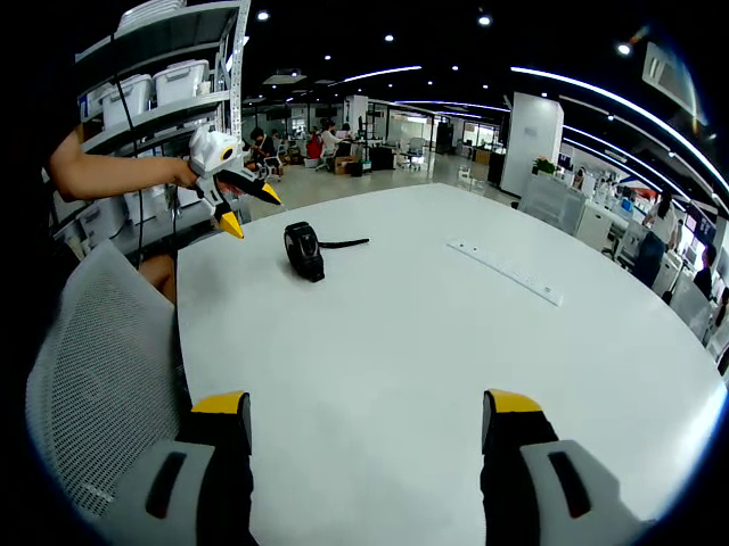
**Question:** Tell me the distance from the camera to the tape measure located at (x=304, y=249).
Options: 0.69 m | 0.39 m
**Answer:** 0.39 m

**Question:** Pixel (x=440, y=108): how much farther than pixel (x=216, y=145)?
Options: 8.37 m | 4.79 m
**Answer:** 4.79 m

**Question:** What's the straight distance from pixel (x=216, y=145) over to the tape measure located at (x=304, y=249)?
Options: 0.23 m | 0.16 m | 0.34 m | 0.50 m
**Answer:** 0.23 m

